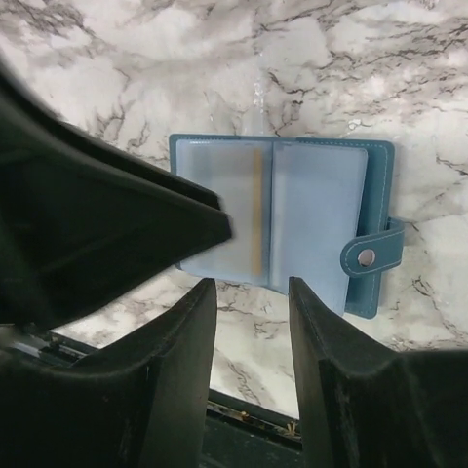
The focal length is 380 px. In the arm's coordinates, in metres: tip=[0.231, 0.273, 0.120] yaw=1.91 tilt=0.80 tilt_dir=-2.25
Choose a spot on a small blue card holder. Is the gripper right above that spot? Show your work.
Small blue card holder: pixel (306, 200)
Spot straight below the gripper: (326, 241)
Gap right in the image: about -0.014 m
Gap up in the image: about 0.023 m
Image right, in the arm's axes = (cos(yaw), sin(yaw)) = (cos(1.91), sin(1.91)) = (-0.333, 0.943)
Image up, in the arm's axes = (-sin(yaw), cos(yaw)) = (-0.943, -0.333)
Move = gap right * image right + gap up * image up = -0.014 * (-0.333, 0.943) + 0.023 * (-0.943, -0.333) = (-0.017, -0.021) m
Goal = tip + move = (0.231, 0.273) + (-0.017, -0.021) = (0.214, 0.252) m
Length of the move = sqrt((-0.017)^2 + (-0.021)^2) = 0.027 m
Lined up (within 0.02 m)? 0.027 >= 0.02, so no
